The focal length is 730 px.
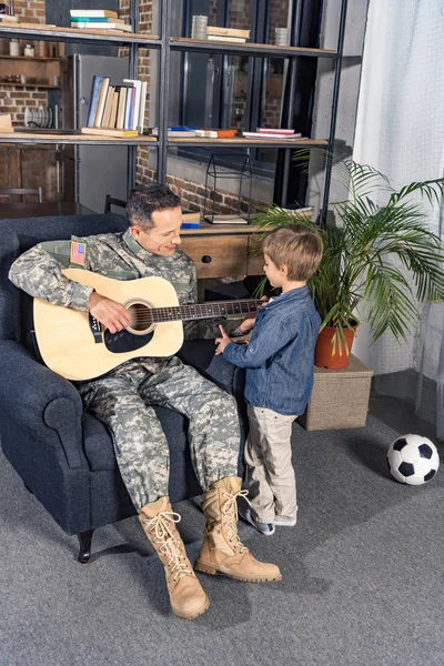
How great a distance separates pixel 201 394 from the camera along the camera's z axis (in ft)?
8.04

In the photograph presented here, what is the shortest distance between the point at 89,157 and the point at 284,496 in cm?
462

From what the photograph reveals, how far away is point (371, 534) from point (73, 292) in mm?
1308

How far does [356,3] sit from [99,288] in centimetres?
211

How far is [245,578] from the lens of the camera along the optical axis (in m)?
2.21

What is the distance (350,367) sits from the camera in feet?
10.8

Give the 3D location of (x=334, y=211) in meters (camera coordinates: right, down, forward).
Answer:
(0.59, -0.64, 3.85)

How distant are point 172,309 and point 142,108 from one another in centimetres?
130

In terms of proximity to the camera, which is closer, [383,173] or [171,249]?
[171,249]

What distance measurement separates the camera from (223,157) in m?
5.38

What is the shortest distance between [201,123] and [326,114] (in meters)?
2.31

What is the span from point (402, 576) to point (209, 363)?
0.97m

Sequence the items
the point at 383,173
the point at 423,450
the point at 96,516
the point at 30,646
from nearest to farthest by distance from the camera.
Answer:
the point at 30,646
the point at 96,516
the point at 423,450
the point at 383,173

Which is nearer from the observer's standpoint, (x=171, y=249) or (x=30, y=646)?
(x=30, y=646)

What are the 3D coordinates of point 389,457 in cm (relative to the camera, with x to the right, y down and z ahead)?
(65, 49, 286)

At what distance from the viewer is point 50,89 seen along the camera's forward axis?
7160 millimetres

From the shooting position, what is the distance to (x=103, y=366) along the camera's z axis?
2.43 meters

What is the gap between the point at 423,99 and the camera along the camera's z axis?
327cm

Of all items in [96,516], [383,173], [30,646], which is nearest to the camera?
[30,646]

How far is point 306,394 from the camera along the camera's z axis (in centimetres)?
245

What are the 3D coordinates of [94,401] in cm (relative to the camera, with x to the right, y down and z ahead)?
(-41, 22, 237)

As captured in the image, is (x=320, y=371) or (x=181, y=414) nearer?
(x=181, y=414)

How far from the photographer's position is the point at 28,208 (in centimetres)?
451
